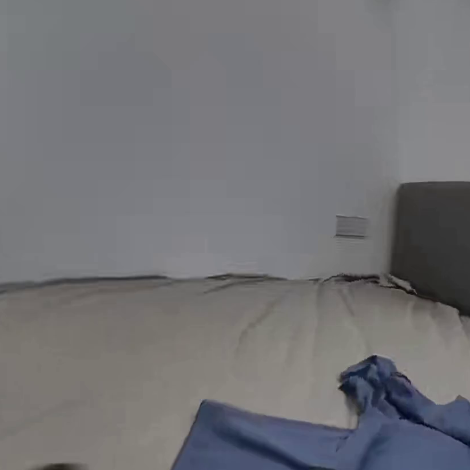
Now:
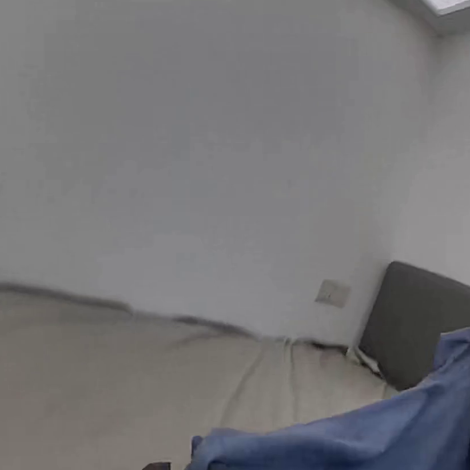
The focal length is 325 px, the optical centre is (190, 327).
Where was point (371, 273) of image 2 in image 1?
[384, 200]
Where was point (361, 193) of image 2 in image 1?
[349, 129]
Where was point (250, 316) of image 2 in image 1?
[277, 263]
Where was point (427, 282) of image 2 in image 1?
[432, 192]
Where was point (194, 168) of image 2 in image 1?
[192, 145]
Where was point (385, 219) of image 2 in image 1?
[381, 147]
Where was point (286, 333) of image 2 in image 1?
[316, 273]
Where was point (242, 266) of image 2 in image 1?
[258, 219]
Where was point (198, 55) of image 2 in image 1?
[168, 53]
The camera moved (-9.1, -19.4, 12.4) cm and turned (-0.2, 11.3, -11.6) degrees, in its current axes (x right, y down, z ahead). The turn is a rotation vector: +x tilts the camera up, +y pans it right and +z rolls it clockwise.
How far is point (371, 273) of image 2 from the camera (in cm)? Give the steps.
Match in image 1: (384, 200)
Lens distortion: too large to triangulate
Estimated depth ~ 139.6 cm
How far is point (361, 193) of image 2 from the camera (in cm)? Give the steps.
Match in image 1: (349, 129)
Lens distortion: too large to triangulate
Estimated depth ~ 123.5 cm
